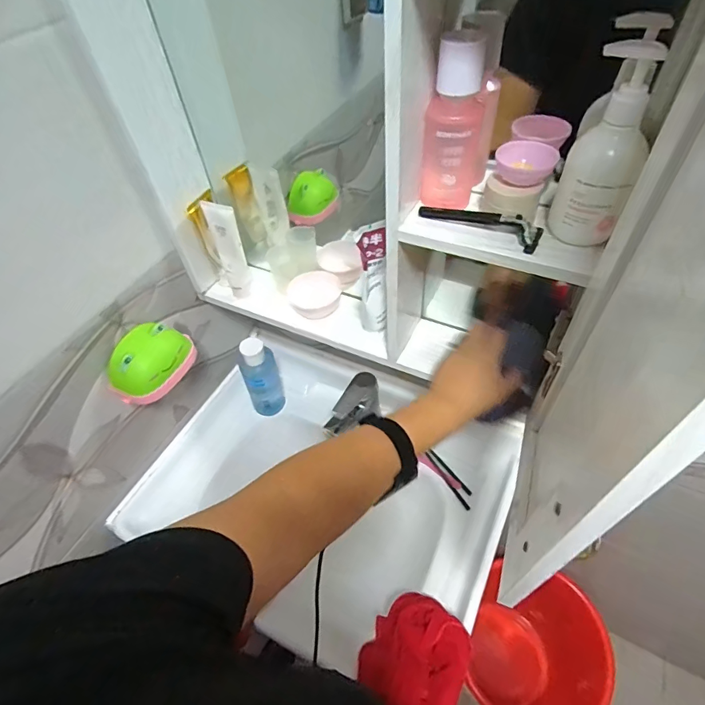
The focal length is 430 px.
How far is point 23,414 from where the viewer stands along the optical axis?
536 millimetres

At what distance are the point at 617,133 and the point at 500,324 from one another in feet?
1.03

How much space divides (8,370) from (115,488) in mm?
301

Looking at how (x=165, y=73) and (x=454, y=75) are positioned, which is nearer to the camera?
(x=454, y=75)

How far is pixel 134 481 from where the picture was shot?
76.1cm

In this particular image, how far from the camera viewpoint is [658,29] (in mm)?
356

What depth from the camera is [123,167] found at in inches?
22.22

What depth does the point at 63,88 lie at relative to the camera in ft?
1.53

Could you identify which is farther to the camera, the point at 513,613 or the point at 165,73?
the point at 513,613

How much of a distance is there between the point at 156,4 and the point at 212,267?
35.5 centimetres

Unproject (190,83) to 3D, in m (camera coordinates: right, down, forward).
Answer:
(-0.226, -0.375, 0.596)

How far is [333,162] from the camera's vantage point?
1.07 meters

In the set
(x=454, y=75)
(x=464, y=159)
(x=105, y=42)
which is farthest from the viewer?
(x=105, y=42)

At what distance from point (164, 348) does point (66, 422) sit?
16.3cm

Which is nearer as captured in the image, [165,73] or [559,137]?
[559,137]

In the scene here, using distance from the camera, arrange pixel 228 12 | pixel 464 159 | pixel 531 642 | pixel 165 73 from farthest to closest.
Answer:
1. pixel 531 642
2. pixel 228 12
3. pixel 165 73
4. pixel 464 159

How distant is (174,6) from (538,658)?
155.0 cm

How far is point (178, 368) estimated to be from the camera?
25.66 inches

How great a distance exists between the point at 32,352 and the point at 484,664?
133.3cm

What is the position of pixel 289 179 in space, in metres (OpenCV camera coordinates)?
(-0.135, -0.369, 0.914)

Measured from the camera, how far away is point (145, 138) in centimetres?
57.4

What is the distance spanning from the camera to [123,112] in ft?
1.76

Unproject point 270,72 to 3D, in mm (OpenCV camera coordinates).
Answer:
(-146, -500, 766)
